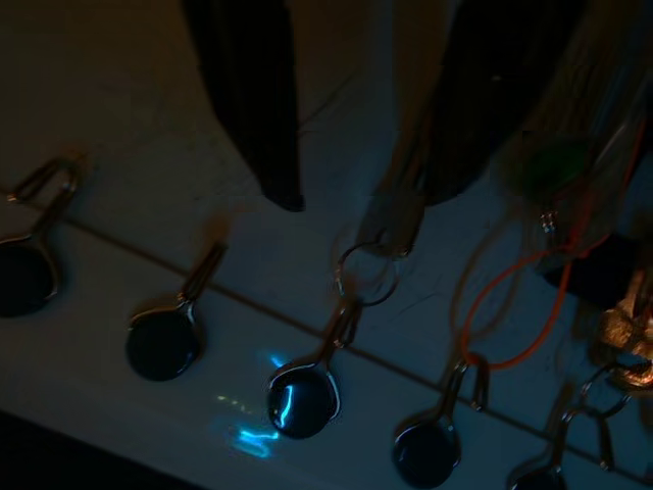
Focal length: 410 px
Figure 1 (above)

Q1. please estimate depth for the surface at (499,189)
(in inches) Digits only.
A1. 4.9

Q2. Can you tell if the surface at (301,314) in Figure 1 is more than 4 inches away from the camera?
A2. Yes

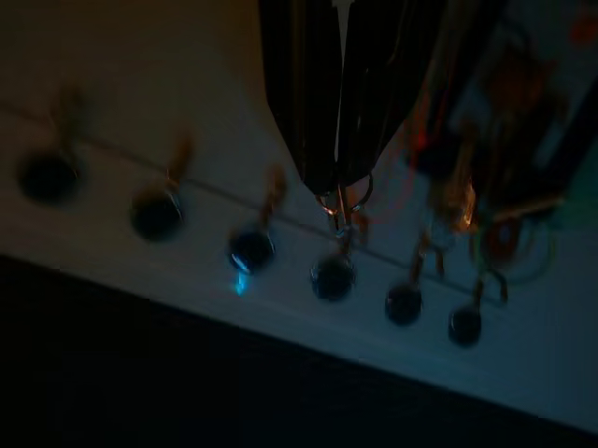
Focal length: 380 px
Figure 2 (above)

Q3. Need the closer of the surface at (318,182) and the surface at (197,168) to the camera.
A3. surface at (318,182)

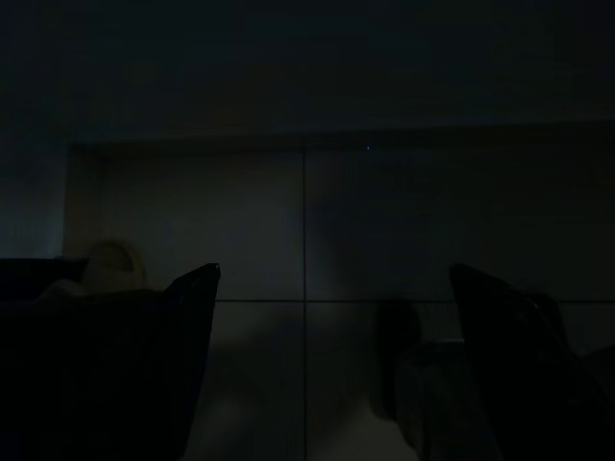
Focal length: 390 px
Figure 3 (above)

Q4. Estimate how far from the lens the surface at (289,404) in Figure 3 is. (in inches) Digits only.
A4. 24.9

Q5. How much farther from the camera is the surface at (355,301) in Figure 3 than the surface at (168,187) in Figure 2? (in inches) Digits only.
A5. 19.5

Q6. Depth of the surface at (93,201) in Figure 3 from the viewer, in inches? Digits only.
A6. 27.5

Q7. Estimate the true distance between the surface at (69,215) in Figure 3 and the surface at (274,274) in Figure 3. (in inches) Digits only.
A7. 14.1

